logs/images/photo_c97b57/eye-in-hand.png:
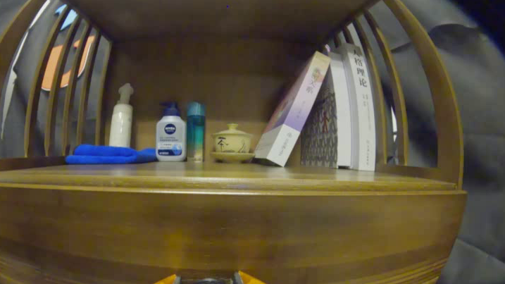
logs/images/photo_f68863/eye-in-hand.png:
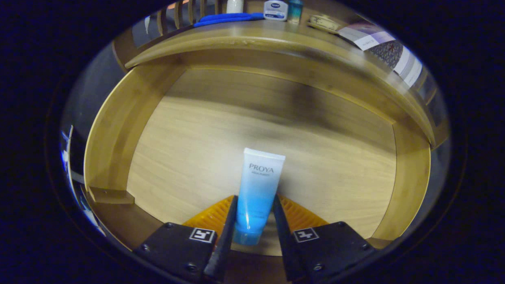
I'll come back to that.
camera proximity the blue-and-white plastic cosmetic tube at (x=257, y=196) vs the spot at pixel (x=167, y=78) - the blue-and-white plastic cosmetic tube at (x=257, y=196)
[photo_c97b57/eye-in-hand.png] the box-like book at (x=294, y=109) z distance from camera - 34.5 centimetres
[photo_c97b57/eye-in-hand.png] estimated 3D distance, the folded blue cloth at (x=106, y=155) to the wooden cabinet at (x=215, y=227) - 29.1 centimetres
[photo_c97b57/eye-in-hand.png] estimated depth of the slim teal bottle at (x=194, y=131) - 46.7 centimetres
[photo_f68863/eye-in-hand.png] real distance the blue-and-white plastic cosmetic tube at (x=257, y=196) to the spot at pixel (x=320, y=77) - 22.9 centimetres
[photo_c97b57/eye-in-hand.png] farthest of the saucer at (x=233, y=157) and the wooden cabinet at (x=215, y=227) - the saucer
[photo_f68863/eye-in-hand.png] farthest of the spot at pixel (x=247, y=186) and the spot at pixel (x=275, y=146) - the spot at pixel (x=275, y=146)
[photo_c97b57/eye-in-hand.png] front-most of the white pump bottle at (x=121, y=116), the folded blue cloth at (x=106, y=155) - the folded blue cloth
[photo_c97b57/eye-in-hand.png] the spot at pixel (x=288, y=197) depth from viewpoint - 14.1 centimetres
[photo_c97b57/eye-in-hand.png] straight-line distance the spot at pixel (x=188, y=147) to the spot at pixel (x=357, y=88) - 36.0 centimetres
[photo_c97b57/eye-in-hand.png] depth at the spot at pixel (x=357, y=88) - 35.9 centimetres
